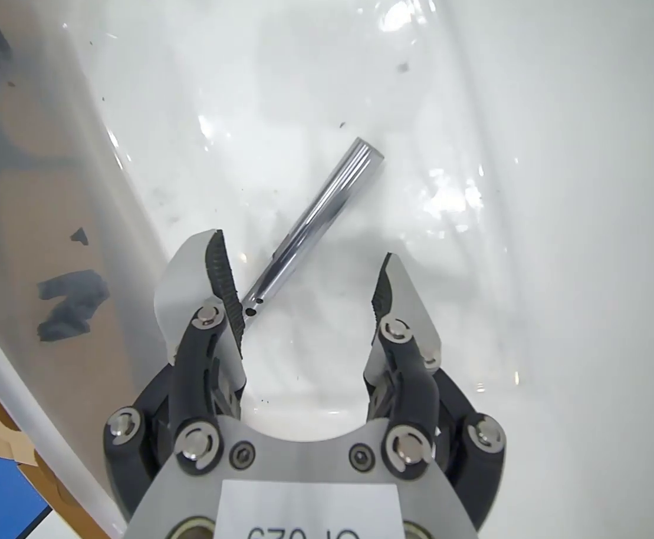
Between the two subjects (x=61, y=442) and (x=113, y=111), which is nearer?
(x=61, y=442)

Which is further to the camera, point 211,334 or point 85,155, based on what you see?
point 85,155

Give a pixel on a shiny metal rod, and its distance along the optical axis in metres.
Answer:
(326, 206), 0.126 metres

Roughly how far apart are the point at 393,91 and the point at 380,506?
12.9 centimetres

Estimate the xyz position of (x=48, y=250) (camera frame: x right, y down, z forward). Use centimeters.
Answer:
(-12.7, -0.8, 11.1)

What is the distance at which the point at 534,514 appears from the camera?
17.4 cm

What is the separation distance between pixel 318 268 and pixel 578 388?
13.4 centimetres

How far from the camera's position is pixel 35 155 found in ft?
0.367

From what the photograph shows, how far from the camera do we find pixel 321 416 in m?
0.183

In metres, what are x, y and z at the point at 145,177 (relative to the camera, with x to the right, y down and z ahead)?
(-0.105, -0.053, 0.149)

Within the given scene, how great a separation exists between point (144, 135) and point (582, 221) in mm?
207

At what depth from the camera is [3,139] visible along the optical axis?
0.330 ft

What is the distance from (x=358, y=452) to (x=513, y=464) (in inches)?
6.02

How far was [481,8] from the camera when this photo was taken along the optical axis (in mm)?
93

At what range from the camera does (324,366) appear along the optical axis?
168mm

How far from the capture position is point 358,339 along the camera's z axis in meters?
0.155

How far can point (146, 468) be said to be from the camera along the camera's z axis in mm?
61

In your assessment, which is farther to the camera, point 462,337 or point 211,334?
point 462,337
